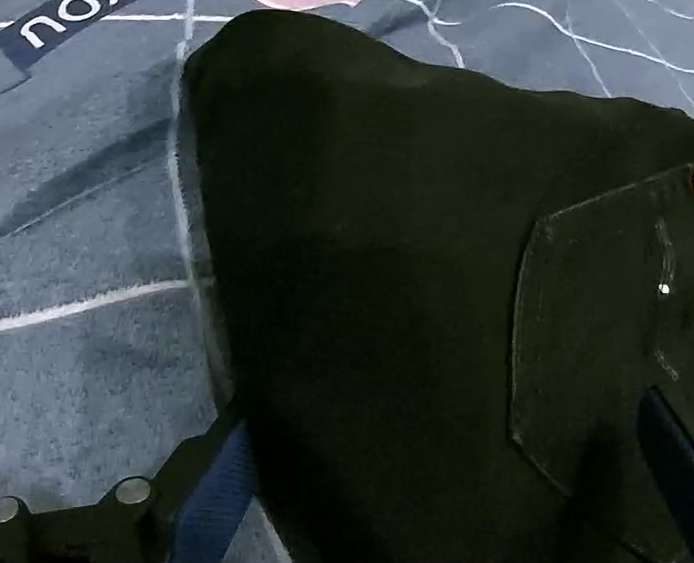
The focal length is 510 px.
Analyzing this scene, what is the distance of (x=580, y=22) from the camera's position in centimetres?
28.5

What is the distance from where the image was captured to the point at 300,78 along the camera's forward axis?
0.396 ft

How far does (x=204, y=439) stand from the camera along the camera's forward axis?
97 mm

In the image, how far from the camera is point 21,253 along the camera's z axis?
4.48 inches

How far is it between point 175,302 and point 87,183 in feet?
0.145

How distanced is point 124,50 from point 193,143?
52mm

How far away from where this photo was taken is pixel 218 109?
0.419 feet

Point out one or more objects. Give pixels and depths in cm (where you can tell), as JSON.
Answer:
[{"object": "grey-blue bedsheet", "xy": [4, 218]}, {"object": "black pants", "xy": [424, 250], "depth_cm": 11.3}, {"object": "stitched back pocket", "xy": [630, 350], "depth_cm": 11.8}]

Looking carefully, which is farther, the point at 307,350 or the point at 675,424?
the point at 307,350

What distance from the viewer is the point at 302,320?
0.110m

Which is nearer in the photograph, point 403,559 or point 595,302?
point 403,559

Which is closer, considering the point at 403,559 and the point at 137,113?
the point at 403,559

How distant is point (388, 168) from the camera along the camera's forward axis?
0.384 ft

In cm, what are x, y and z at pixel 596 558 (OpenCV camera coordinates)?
(5.4, 6.7, 9.6)

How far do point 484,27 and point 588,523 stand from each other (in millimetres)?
224

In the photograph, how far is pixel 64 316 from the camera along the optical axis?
0.113 meters

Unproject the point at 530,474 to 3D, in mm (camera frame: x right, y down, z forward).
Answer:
(39, 44, 103)

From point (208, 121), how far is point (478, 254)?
0.079m
